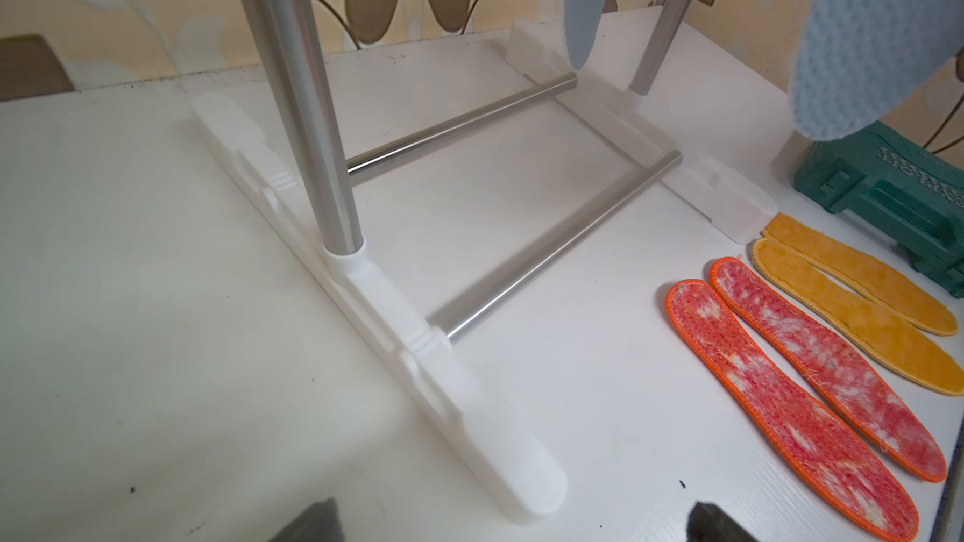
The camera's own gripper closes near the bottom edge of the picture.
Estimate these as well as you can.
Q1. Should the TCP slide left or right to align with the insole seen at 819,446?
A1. The answer is right.

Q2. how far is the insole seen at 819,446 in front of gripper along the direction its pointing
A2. Estimated 150 millimeters.

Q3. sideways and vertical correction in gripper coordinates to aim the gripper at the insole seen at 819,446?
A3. Move the gripper 243 millimeters right and 128 millimeters down.

